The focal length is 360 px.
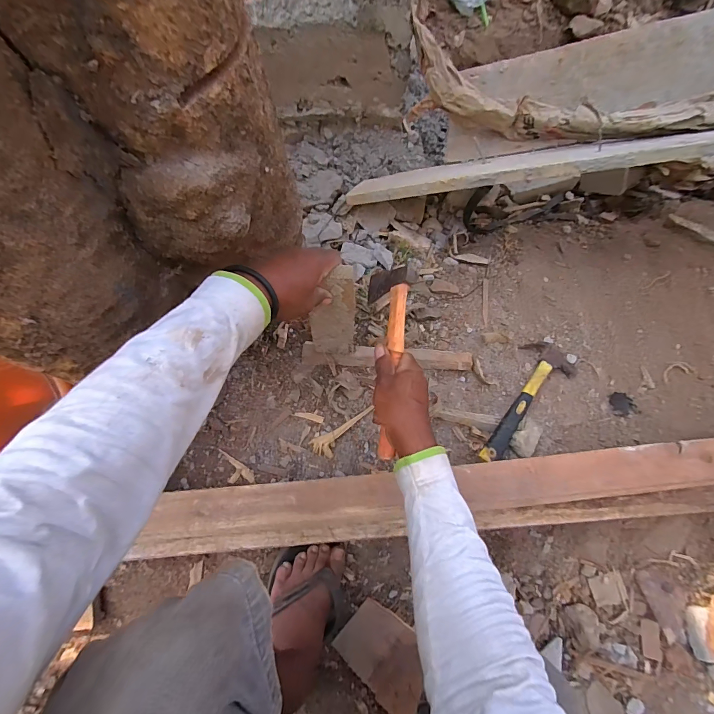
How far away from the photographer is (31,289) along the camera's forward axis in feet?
0.972

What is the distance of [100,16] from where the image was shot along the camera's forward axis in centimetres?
22.8

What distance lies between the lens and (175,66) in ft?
0.878

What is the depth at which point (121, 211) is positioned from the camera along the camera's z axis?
342 mm

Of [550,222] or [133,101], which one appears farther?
[550,222]

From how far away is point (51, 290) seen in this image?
1.018ft

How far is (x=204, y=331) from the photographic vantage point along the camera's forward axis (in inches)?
11.87

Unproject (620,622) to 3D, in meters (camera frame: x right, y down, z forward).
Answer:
(0.464, 0.467, 0.623)

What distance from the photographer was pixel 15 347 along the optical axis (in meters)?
0.342

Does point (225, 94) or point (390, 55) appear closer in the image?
point (225, 94)

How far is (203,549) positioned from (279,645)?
186 millimetres

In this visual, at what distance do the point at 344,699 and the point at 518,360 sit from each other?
0.627 meters

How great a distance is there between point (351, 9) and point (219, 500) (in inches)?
31.59

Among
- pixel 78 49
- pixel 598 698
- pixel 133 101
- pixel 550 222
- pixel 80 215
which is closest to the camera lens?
pixel 78 49

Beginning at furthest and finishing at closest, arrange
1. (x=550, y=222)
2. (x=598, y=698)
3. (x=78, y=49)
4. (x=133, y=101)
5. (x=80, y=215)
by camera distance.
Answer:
(x=550, y=222) → (x=598, y=698) → (x=80, y=215) → (x=133, y=101) → (x=78, y=49)

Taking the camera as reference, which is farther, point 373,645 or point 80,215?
point 373,645

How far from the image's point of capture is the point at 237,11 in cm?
29.2

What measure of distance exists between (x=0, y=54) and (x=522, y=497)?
670mm

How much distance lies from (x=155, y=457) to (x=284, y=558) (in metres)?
0.410

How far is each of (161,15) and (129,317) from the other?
10.31 inches

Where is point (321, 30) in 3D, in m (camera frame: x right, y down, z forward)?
(-0.059, -0.551, 0.618)

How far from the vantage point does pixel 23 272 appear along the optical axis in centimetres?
28.3

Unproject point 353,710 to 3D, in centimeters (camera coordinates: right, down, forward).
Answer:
(-0.5, 54.2, 54.6)
